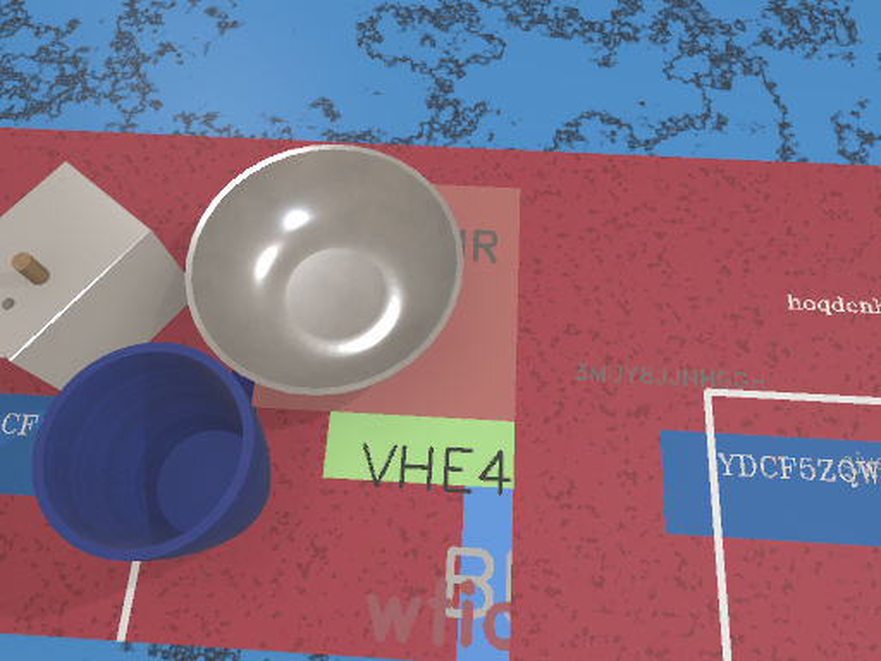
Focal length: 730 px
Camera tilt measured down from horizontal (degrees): 69 deg
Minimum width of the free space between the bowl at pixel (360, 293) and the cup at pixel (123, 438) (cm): 1 centimetre
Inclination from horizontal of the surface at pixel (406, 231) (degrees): 44 deg
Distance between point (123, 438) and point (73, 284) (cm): 7 centimetres
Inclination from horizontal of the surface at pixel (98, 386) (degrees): 86 deg
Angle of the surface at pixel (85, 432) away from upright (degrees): 6 deg
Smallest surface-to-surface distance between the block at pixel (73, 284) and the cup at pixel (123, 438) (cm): 4 centimetres
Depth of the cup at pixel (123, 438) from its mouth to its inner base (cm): 8 centimetres
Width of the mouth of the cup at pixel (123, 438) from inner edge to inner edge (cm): 7 centimetres
